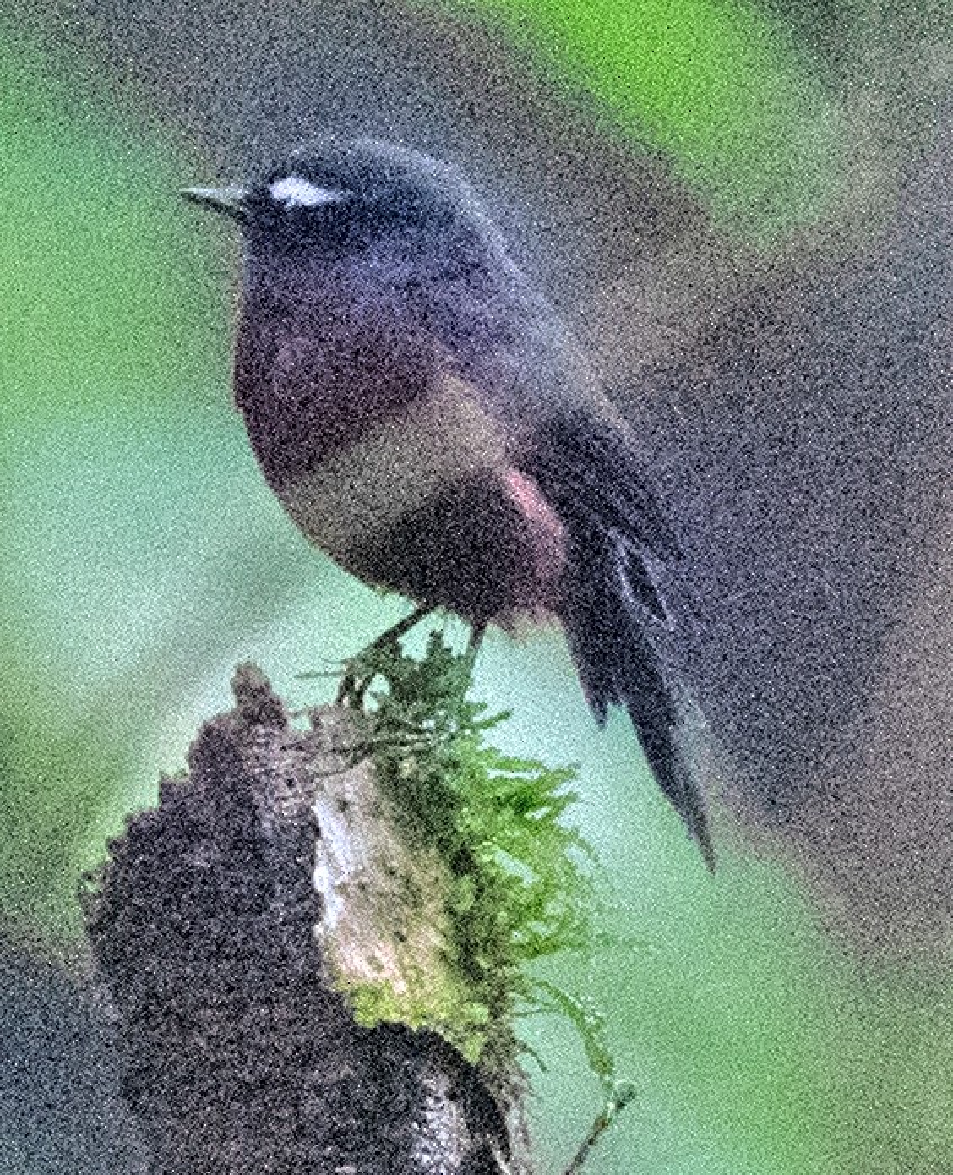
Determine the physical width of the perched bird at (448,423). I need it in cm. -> I'd estimate 4.8 cm.
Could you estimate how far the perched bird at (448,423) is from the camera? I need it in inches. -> Roughly 12.9 in.
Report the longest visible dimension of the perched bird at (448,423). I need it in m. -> It's 0.120 m long.
